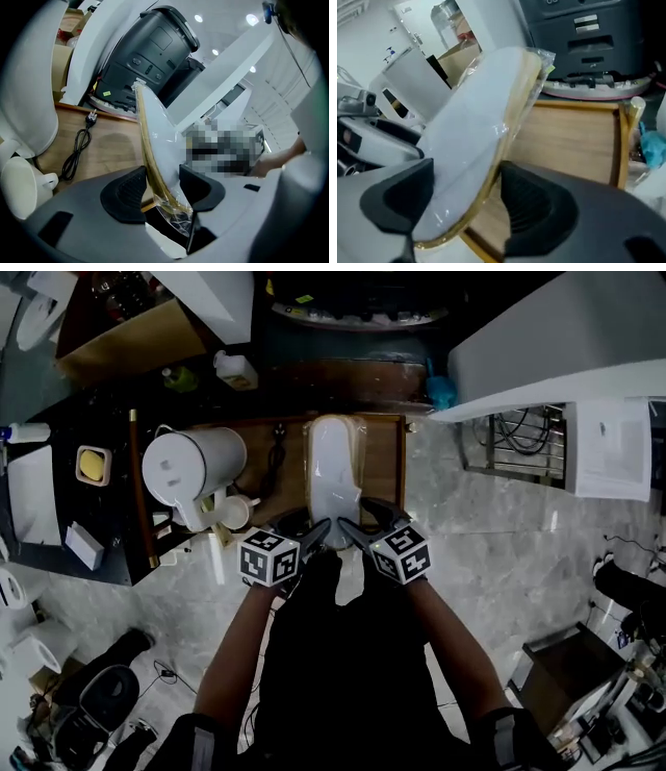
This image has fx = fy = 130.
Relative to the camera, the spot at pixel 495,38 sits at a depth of 0.541 m.
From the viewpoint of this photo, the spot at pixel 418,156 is 0.106 m away.
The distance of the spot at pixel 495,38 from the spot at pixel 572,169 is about 0.640 m.
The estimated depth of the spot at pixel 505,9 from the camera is 0.558 m.
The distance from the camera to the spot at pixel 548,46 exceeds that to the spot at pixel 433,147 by 0.444 m.
